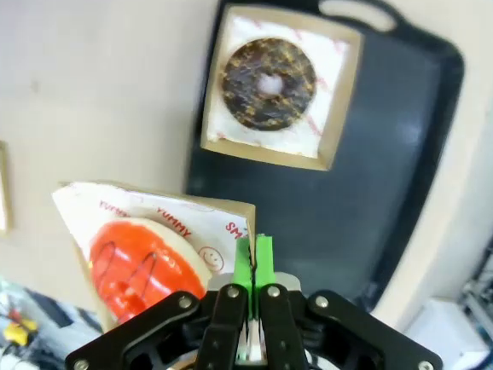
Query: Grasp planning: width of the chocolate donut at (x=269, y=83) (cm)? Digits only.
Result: 8.8
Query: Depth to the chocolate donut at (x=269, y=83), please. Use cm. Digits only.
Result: 28.2
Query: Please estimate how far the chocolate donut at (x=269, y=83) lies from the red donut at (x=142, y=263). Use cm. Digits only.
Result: 20.4
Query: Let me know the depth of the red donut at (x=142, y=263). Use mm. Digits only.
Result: 141
